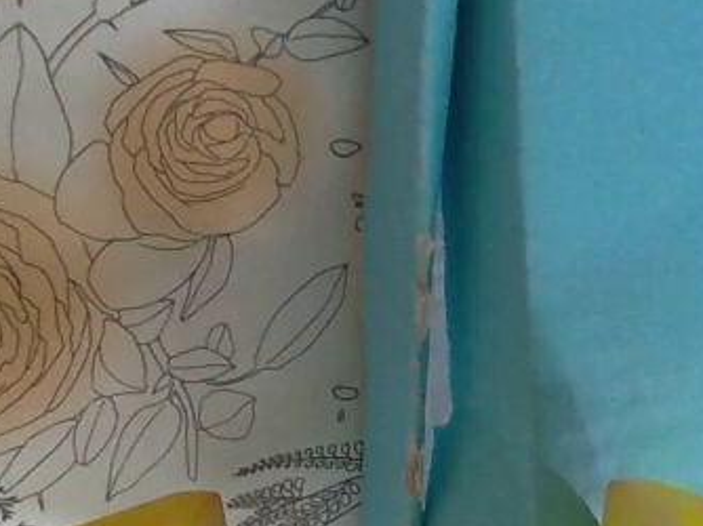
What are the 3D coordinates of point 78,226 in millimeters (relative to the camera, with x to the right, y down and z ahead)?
(-37, -5, 114)

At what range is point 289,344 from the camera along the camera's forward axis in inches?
5.09

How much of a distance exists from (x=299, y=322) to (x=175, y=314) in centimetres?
1.9

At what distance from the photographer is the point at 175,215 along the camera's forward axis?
0.386 ft

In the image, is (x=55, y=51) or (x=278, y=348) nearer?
(x=55, y=51)

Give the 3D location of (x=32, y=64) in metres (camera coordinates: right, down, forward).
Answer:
(-0.041, -0.025, 0.106)

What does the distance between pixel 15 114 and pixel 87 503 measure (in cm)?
5.9

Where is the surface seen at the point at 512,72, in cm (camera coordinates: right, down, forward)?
(2.3, -2.7, 11.5)

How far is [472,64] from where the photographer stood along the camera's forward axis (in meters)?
0.117

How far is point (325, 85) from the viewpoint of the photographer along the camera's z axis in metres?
0.118

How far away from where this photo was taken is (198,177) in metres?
0.117

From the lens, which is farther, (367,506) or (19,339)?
(367,506)

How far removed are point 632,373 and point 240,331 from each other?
6.0cm

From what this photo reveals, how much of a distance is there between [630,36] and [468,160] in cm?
3.1

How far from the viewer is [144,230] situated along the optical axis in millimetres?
117

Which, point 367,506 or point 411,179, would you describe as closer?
point 411,179

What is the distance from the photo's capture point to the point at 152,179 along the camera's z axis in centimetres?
11.5

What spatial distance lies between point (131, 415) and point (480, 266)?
0.186 ft

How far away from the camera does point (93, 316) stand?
0.119 metres

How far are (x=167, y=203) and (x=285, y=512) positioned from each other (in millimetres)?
57

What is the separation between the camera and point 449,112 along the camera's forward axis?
0.393 ft
